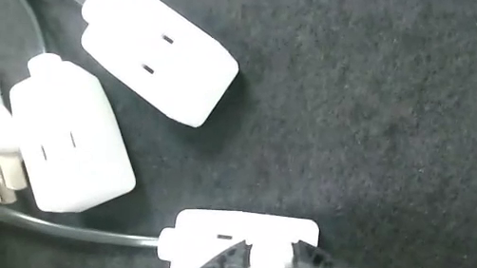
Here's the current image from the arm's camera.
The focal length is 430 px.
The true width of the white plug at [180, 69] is 0.030 metres.
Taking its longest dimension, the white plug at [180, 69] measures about 0.058 metres.
